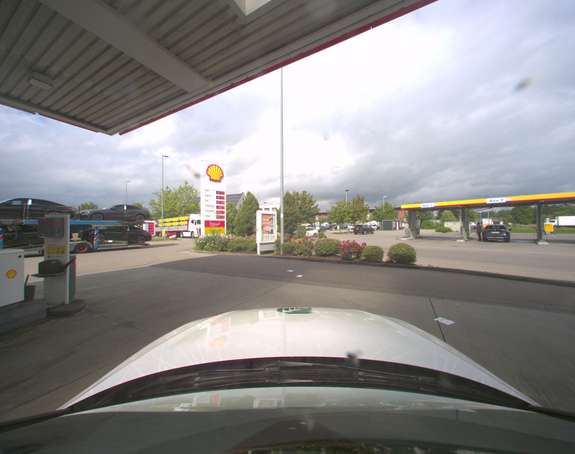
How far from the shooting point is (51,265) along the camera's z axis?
161 inches

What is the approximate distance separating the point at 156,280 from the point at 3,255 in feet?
12.6

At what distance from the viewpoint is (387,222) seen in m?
49.5

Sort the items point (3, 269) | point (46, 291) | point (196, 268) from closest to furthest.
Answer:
point (3, 269) < point (46, 291) < point (196, 268)

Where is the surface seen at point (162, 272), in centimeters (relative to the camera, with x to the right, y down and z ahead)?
(-491, 177, 818)

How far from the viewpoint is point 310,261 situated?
383 inches

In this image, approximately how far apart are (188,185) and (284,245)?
2431 inches

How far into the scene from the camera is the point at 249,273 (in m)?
7.46

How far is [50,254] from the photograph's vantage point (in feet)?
13.9

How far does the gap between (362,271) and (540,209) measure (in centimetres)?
2018

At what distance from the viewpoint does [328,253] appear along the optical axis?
10609 mm

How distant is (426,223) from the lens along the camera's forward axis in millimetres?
70750

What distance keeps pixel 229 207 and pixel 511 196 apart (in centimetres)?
3592

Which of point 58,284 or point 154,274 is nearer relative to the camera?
point 58,284

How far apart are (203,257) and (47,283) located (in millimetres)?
7993

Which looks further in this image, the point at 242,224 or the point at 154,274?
the point at 242,224

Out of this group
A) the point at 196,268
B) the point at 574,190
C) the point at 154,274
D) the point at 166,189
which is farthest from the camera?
the point at 166,189

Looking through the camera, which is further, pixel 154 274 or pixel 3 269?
pixel 154 274

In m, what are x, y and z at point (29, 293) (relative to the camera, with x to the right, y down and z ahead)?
(-4.28, 1.10, 3.52)

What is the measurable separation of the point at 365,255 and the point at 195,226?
103 ft

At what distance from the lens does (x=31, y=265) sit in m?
3.59

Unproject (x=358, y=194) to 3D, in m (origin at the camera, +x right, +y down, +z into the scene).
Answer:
(13.24, -6.15, 42.55)

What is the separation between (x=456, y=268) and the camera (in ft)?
23.0
